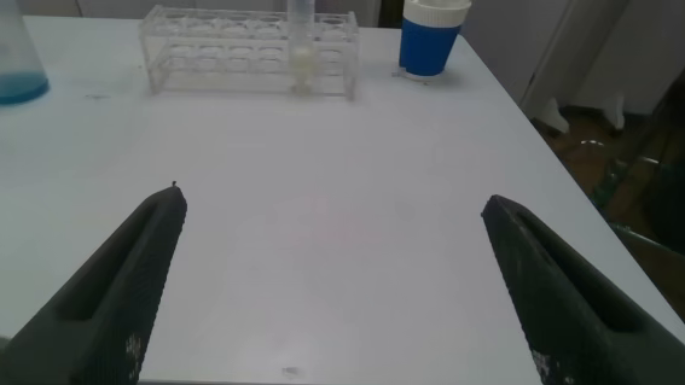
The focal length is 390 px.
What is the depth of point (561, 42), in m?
1.425
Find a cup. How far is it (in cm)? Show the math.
Pixel: (434, 17)
Edge pixels: (402, 36), (454, 41)
Size in pixels = √((454 - 402)² + (41 - 36)²) = 52 px
True size ≈ 6.2 cm
Depth = focal length · true size / size in pixels = 390 · 6.2 / 52 = 46.5 cm
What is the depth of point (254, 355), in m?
0.235
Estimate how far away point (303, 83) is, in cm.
46.1
